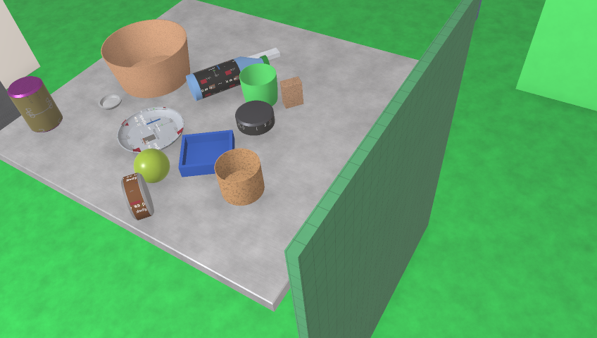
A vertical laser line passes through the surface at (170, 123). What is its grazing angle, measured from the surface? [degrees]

around 89 degrees

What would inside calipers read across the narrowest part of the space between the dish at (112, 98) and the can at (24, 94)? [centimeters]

around 8.5 cm

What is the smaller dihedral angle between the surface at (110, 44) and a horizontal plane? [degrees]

around 82 degrees

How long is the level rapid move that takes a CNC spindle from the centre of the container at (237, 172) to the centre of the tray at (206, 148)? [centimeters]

around 12.0 cm

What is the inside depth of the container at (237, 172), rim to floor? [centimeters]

around 6.2 cm

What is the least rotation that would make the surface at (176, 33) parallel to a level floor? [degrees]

around 82 degrees

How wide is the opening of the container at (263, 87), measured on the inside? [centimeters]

around 8.1 cm

